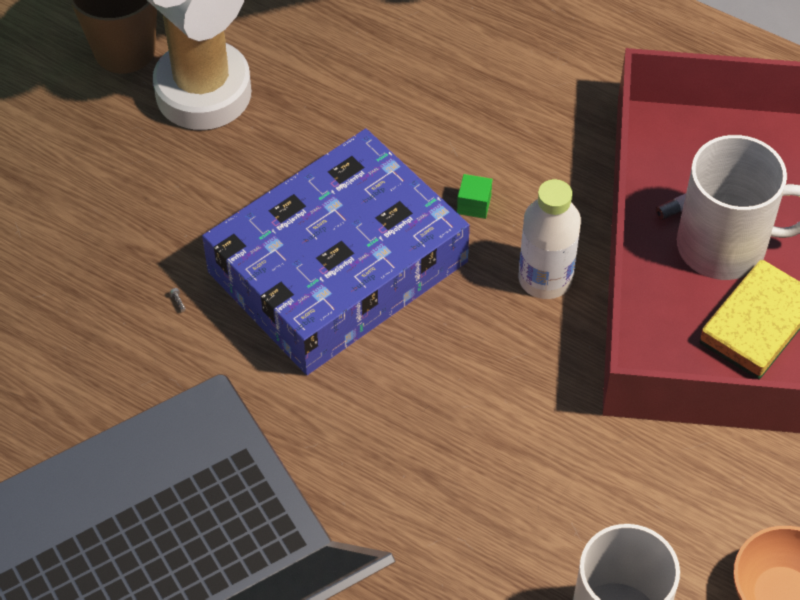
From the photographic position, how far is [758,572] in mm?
1560

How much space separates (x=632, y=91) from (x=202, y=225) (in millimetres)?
458

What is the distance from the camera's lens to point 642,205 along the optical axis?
178.2 centimetres

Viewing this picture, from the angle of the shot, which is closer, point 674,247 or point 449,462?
point 449,462

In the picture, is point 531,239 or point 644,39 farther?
point 644,39

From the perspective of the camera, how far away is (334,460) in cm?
162.8

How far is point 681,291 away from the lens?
172.5 cm

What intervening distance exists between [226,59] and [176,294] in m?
0.256

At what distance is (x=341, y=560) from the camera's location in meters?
1.457

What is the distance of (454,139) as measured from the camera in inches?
72.12

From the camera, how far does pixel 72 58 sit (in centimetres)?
189.3

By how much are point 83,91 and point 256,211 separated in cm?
28.4

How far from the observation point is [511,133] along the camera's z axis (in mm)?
1836

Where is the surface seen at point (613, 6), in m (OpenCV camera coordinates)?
(0.228, -0.313, 1.932)

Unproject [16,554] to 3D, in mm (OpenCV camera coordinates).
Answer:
(-331, 220, 1564)

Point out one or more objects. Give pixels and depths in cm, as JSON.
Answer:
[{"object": "cube", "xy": [474, 196], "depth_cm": 175.6}, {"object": "box", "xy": [336, 250], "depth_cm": 168.0}]

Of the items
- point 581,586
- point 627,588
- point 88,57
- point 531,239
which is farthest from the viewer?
point 88,57

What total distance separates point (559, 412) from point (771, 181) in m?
0.298
